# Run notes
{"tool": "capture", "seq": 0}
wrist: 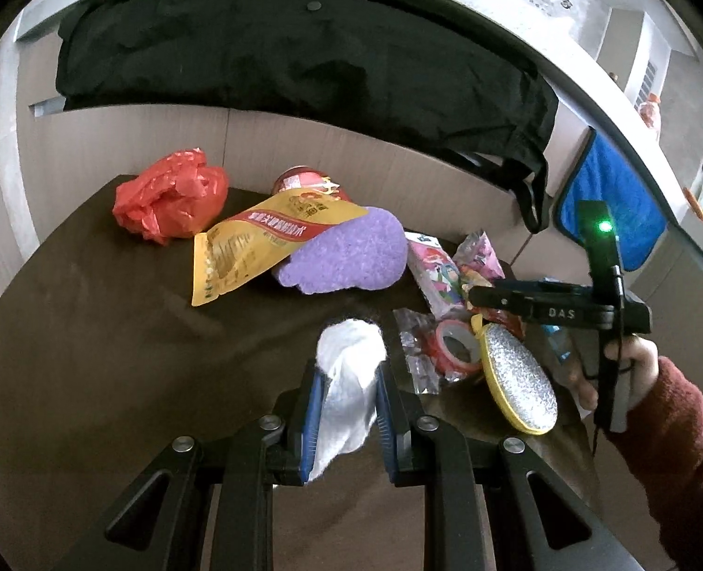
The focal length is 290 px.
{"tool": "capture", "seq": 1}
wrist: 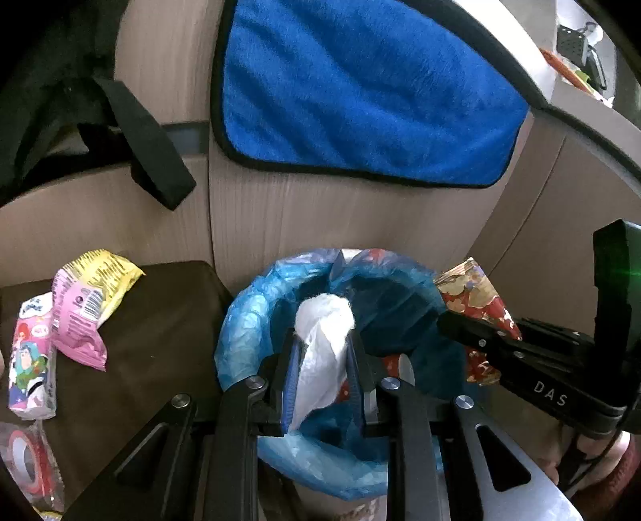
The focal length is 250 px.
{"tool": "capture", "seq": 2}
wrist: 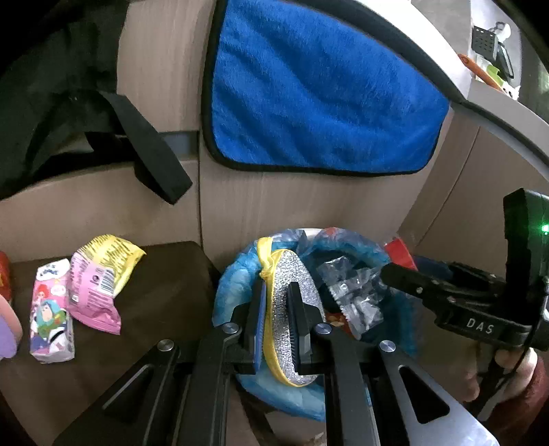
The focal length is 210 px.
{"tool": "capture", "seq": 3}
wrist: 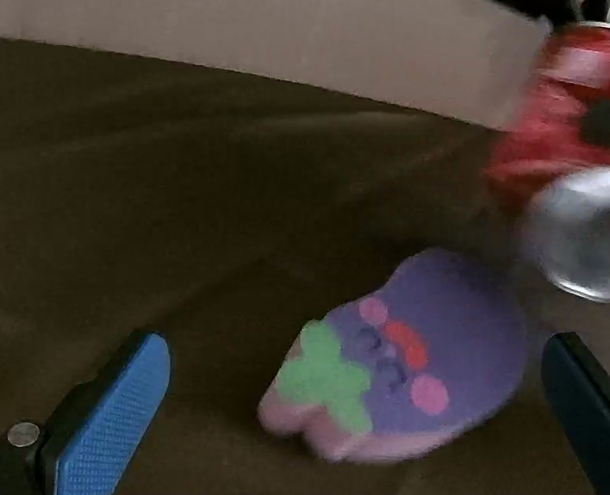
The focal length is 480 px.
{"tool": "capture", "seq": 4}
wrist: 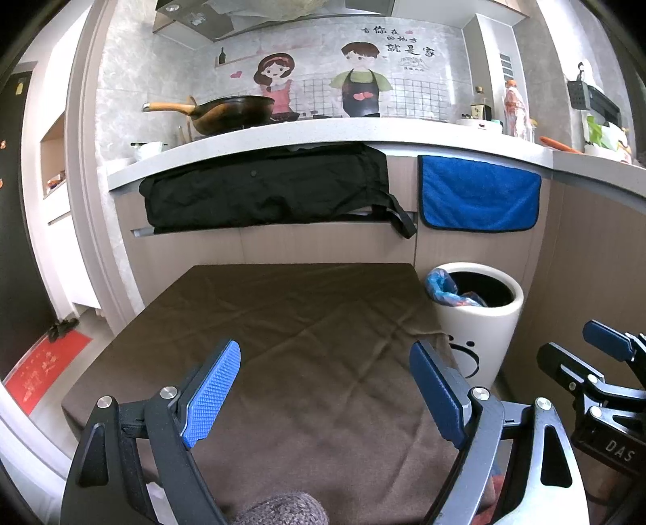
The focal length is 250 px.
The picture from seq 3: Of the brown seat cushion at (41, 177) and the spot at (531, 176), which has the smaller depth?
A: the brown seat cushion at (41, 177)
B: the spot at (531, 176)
B
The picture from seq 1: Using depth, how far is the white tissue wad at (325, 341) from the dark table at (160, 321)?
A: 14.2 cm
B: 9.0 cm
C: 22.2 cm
A
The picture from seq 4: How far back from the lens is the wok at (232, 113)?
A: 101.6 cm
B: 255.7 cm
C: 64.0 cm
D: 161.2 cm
C
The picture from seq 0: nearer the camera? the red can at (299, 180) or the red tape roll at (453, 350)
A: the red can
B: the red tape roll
B
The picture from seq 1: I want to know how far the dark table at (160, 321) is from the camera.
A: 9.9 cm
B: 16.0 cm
B
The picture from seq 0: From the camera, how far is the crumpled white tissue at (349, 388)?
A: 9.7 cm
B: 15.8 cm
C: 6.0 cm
A
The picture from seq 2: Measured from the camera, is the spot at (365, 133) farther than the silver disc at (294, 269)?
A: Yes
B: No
A
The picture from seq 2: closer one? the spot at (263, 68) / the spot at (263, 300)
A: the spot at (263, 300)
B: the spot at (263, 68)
A
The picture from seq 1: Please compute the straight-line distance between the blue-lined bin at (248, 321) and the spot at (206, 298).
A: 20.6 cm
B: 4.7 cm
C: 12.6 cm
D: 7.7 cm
B
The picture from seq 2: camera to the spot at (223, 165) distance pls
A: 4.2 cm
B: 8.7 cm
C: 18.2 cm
C
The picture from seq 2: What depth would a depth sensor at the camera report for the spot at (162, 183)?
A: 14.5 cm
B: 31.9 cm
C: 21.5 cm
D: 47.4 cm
A
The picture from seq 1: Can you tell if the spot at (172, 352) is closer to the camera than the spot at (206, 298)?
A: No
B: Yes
B
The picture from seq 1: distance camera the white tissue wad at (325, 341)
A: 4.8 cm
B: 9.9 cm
B
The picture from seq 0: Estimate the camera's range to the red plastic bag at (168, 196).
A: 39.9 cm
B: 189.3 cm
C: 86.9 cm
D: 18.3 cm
D
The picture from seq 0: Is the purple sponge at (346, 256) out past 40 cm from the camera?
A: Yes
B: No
B
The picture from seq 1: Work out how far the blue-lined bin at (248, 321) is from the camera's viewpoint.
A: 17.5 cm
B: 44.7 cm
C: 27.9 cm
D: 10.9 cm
A
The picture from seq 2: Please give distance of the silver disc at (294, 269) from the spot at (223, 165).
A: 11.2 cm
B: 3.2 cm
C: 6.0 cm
A
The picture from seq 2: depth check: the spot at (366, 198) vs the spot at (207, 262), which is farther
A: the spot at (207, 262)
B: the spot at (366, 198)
B
